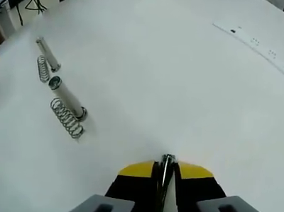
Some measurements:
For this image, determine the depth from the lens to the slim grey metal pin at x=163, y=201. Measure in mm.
107 mm or so.
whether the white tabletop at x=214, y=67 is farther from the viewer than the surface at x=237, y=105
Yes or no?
Yes
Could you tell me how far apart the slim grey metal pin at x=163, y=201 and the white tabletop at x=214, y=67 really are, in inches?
About 6.8 in apart.
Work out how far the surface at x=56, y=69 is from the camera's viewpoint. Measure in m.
Roughly 0.191 m.
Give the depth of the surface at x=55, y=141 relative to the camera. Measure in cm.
Its depth is about 14.1 cm.
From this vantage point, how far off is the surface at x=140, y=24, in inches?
The surface at x=140, y=24 sits about 9.3 in away.
